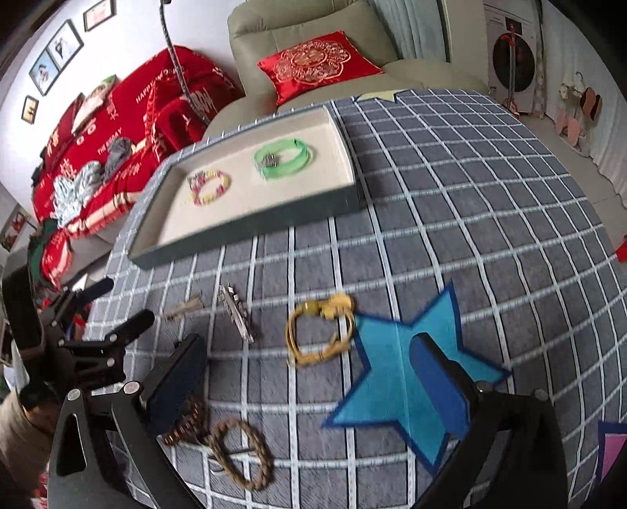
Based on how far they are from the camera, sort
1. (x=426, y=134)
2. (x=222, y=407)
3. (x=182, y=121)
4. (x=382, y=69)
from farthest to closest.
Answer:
(x=182, y=121) > (x=382, y=69) > (x=426, y=134) > (x=222, y=407)

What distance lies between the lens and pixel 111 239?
114.1cm

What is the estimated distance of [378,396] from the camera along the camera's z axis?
0.137 metres

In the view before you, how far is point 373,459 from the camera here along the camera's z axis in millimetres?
114

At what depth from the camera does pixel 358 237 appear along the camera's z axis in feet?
0.669

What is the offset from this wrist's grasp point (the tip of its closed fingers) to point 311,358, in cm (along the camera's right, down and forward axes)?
(0.2, 2.8, 3.3)

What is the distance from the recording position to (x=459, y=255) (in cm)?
16.7

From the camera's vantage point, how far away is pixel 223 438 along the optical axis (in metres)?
0.145

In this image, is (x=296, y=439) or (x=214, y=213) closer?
(x=296, y=439)

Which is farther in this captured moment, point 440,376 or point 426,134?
point 426,134

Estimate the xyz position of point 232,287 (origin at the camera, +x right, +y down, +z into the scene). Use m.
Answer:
(-0.070, 0.018, 0.217)

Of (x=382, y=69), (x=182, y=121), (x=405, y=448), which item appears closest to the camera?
(x=405, y=448)

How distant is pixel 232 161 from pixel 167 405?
0.353m

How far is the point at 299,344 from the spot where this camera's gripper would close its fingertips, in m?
0.047

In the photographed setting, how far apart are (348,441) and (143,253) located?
284mm

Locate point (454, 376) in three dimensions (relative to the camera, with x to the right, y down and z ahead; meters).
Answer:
(0.053, 0.039, 0.069)

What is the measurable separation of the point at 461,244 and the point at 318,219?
0.434 ft

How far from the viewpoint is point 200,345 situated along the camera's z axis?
0.321 ft

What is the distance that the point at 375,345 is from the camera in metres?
0.155

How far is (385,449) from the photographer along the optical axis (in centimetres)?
11.6

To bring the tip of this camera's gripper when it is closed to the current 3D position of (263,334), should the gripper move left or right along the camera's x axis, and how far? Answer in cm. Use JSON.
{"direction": "left", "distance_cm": 3.5}

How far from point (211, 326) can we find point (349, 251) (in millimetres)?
139

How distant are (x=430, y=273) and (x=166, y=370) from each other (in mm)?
178

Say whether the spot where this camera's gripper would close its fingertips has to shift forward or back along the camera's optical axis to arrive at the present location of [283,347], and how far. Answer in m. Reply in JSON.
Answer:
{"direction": "forward", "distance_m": 0.044}

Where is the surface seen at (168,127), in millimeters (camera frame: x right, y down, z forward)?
(-535, -539, 702)

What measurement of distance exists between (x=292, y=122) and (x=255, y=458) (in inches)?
16.12

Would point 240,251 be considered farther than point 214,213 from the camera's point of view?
No
